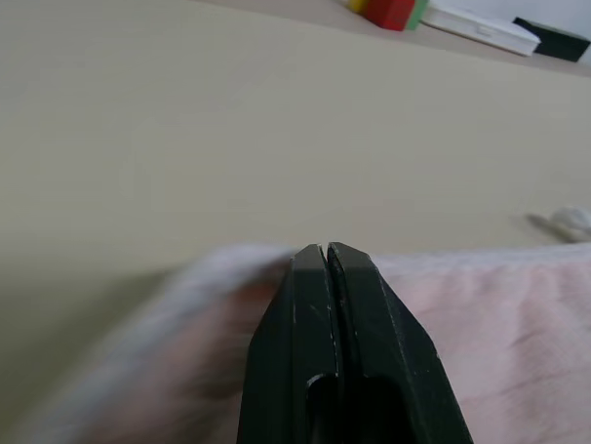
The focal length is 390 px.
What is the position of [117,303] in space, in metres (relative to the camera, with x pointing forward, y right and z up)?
(0.089, -0.042, -0.019)

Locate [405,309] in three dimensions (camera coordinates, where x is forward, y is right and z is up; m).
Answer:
(0.071, 0.020, -0.016)

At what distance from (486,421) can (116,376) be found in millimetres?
86

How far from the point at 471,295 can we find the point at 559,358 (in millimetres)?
29

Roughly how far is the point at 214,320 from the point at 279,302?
0.023 m

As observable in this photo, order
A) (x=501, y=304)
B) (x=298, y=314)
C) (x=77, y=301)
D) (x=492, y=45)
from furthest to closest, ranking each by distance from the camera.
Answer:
(x=492, y=45), (x=501, y=304), (x=77, y=301), (x=298, y=314)

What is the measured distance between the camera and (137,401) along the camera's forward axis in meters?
0.078

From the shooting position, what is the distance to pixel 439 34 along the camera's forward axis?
56.6 centimetres

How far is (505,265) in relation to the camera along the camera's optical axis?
126 millimetres

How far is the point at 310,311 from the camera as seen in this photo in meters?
0.068

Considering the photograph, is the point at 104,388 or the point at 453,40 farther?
the point at 453,40

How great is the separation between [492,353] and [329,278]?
6.0 centimetres

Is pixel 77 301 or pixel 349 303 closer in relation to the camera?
pixel 349 303

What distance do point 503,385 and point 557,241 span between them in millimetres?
105

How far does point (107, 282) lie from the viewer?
0.094m

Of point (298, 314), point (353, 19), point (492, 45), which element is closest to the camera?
point (298, 314)

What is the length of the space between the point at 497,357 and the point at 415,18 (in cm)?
52.3

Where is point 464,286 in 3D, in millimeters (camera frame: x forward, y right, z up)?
(114, 50, -19)

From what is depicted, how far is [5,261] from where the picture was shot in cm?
9.4

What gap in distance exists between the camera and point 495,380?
0.330 ft

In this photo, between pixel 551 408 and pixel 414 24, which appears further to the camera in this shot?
pixel 414 24

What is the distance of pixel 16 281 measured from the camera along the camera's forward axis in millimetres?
90

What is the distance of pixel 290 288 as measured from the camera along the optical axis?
0.074 meters
